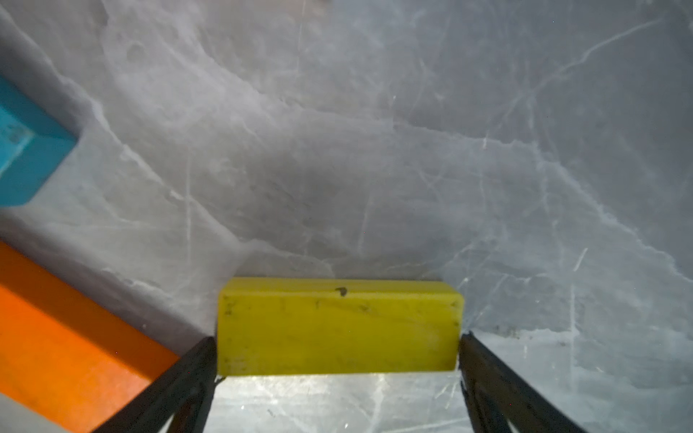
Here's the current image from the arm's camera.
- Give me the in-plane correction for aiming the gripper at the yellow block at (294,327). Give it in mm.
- Adjust 16 millimeters to the left and 16 millimeters up.
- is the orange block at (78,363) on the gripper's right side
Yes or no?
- No
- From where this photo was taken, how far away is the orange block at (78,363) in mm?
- Roughly 83 millimeters.
